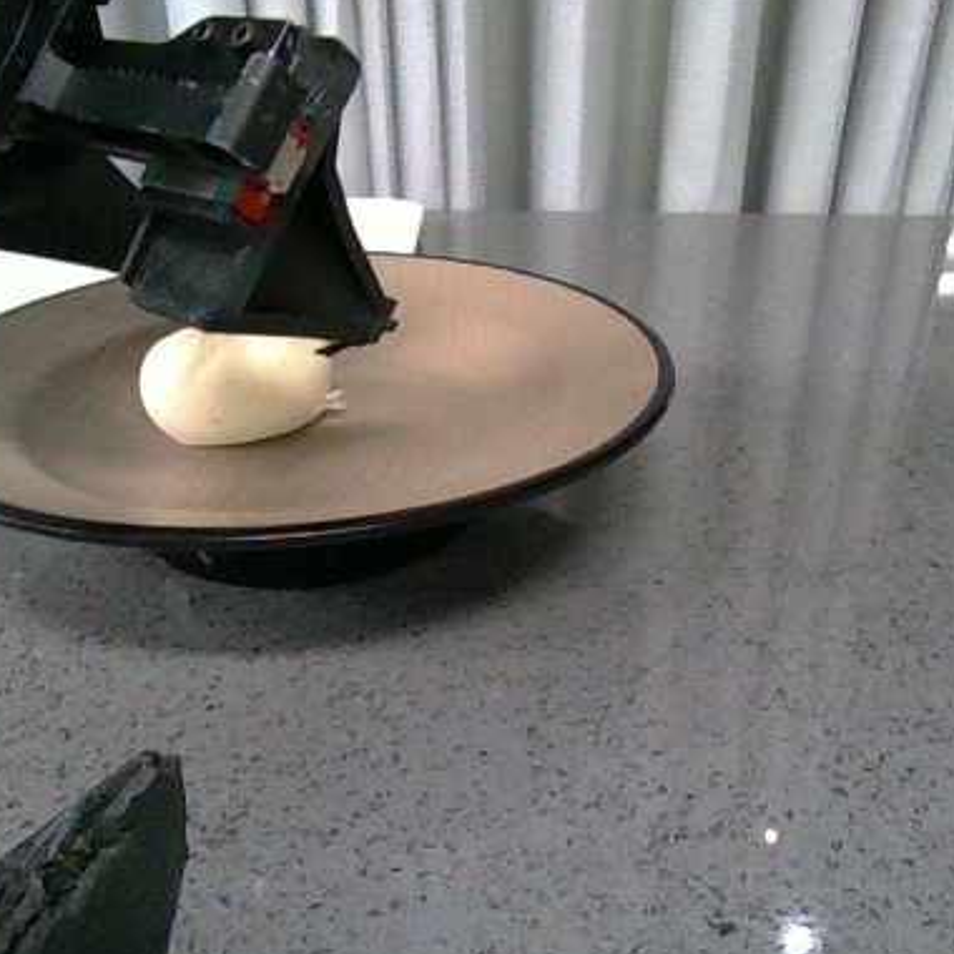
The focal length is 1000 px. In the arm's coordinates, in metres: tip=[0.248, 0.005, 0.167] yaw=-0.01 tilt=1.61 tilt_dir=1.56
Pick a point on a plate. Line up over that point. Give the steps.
Plate: pixel (513, 395)
Going straight down, the gripper lands: below the image
Offset right in the image ~ -0.002 m
Offset up in the image ~ 0.241 m
Image right, in the arm's axes = (cos(yaw), sin(yaw)) = (cos(-0.01), sin(-0.01)) = (1.000, -0.010)
Image up, in the arm's axes = (-sin(yaw), cos(yaw)) = (0.010, 1.000)
Move = offset right * image right + offset up * image up = -0.002 * (1.000, -0.010) + 0.241 * (0.010, 1.000) = (0.000, 0.241) m
Goal = tip + move = (0.248, 0.005) + (0.000, 0.241) = (0.248, 0.246) m
Length of the move = sqrt(0.000**2 + 0.241**2) = 0.241 m
Lined up before the move (within 0.02 m)? 0.241 >= 0.02, so no
